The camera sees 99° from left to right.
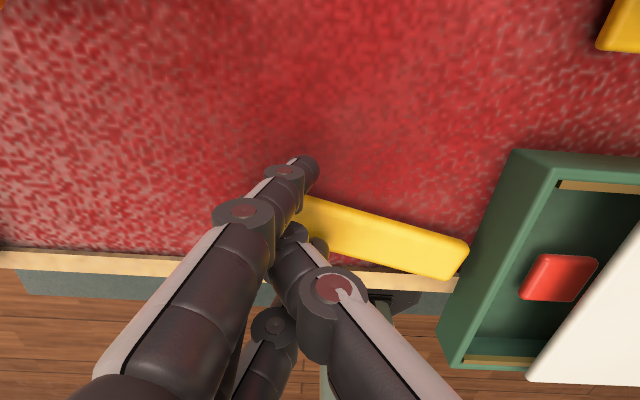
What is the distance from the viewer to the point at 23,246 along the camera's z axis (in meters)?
0.18

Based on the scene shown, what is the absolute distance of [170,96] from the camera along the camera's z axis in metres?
0.13

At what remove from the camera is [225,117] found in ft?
0.45

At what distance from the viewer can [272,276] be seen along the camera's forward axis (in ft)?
0.32

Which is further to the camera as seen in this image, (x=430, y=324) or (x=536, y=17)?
(x=430, y=324)

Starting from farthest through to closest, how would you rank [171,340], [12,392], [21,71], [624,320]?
[12,392] > [624,320] > [21,71] > [171,340]

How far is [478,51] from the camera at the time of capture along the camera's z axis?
4.85 inches

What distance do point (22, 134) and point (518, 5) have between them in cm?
24.4

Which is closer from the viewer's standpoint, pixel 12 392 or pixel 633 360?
pixel 633 360

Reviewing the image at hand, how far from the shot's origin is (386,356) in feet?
0.21

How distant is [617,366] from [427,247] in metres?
0.15

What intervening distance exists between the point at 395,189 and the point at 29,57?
0.19 meters

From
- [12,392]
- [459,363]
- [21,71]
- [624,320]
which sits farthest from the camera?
[12,392]

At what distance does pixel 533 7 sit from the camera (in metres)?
0.12

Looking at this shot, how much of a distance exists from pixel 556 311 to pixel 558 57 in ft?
0.56

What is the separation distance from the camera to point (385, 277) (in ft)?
0.60

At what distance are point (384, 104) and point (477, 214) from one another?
0.09 m

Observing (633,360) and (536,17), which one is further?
(633,360)

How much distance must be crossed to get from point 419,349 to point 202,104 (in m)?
1.72

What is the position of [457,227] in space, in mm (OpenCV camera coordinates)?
(85, 17, 169)

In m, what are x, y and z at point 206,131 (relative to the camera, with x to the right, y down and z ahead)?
(-0.058, -0.035, 0.140)

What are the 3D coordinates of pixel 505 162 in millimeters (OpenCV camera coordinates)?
(101, -20, 148)

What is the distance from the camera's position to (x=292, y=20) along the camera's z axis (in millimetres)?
117
